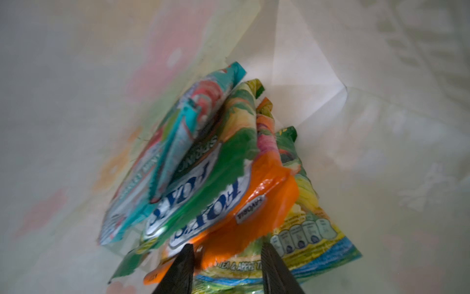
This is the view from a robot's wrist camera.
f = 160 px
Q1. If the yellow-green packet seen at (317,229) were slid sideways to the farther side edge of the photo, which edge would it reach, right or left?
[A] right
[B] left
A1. B

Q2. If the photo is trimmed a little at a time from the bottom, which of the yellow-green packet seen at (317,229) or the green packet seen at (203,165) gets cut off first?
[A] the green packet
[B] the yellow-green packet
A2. B

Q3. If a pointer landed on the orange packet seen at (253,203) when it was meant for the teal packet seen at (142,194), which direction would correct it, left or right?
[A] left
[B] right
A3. A

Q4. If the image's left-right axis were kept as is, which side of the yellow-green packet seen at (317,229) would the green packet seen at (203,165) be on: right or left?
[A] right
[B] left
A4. B

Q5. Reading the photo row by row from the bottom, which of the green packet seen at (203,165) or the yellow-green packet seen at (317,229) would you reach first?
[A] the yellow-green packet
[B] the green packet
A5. A

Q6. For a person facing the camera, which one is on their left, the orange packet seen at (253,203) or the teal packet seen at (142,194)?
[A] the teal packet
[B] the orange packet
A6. B

